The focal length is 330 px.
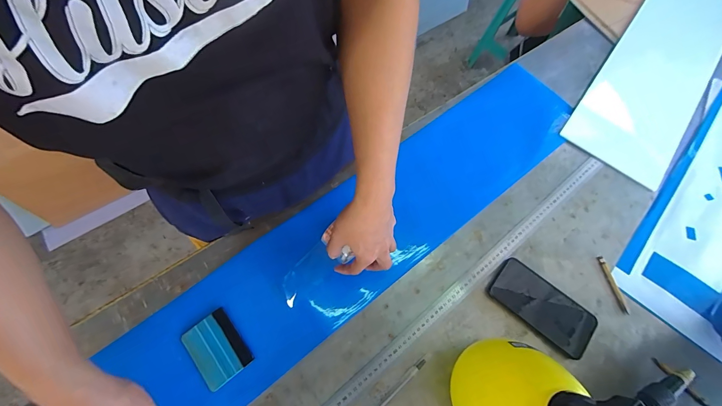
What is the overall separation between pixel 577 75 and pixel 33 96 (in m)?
0.89

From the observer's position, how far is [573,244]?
583 mm

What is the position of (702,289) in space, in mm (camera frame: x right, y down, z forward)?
(572, 145, 547)

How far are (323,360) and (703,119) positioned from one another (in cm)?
91.5

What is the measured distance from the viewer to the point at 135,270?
4.126 ft

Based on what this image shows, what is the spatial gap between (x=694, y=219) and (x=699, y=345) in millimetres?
224

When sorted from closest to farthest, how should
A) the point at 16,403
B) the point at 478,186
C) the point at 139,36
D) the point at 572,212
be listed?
the point at 139,36
the point at 572,212
the point at 478,186
the point at 16,403

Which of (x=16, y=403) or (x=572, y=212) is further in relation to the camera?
(x=16, y=403)

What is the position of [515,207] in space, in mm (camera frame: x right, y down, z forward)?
(287, 7, 606)

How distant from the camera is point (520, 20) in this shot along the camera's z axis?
1.05 metres

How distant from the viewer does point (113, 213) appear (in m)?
1.18

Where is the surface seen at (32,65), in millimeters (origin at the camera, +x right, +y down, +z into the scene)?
(-183, -77, 182)

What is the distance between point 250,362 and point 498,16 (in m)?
1.63

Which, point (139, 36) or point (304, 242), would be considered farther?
point (304, 242)

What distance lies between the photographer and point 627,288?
564mm

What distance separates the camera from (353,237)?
16.59 inches

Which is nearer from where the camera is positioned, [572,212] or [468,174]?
[572,212]

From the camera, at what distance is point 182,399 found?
1.504 ft

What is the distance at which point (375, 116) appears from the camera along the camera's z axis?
1.172ft

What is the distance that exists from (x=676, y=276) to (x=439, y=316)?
419 millimetres

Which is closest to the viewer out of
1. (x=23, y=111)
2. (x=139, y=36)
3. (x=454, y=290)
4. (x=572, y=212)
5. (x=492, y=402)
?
(x=139, y=36)

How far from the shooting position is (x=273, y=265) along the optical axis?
21.70 inches

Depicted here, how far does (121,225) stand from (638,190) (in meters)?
1.66
